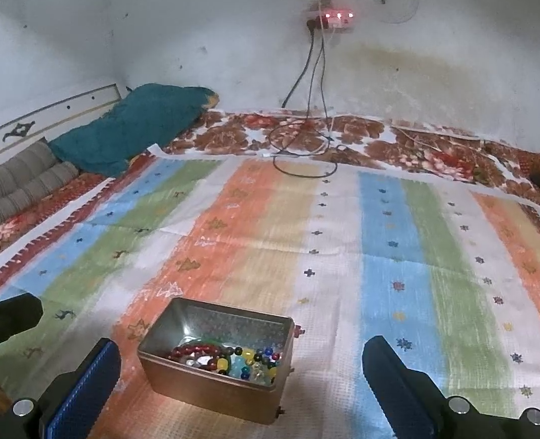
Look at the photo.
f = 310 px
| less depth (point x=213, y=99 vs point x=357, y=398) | point x=357, y=398 |
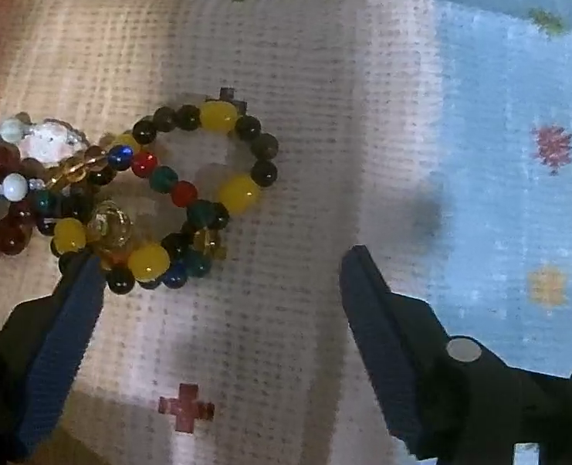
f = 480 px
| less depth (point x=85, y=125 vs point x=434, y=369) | point x=434, y=369 |
